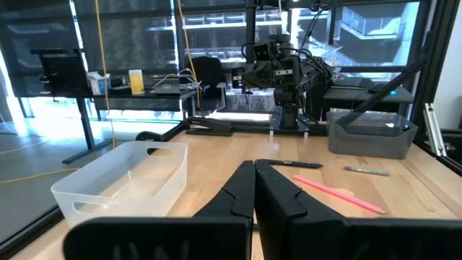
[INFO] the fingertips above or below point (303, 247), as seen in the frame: Above.
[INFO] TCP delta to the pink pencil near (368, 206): 218 mm to the right; 196 mm down; 231 mm forward.
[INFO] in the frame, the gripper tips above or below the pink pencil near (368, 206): Above.
